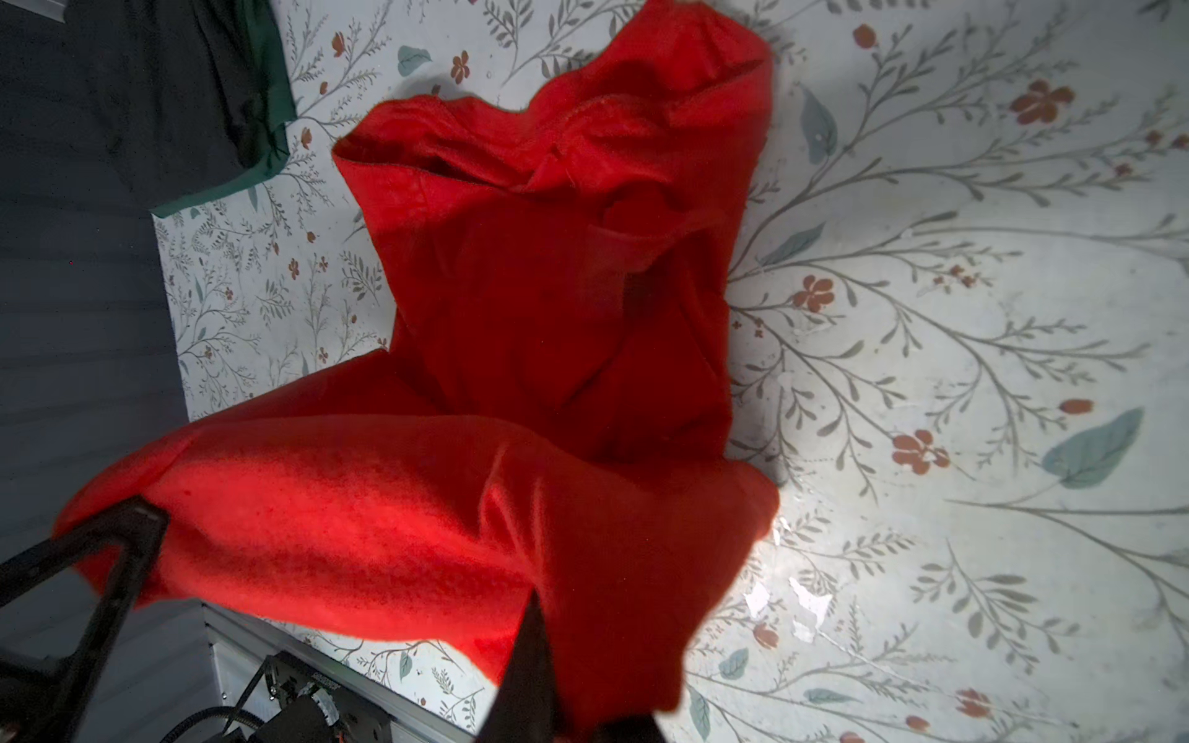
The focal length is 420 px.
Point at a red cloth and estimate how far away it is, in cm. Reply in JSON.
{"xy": [415, 460], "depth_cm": 12.1}
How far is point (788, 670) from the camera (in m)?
0.214
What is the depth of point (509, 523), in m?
0.095
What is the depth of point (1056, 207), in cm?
14.9
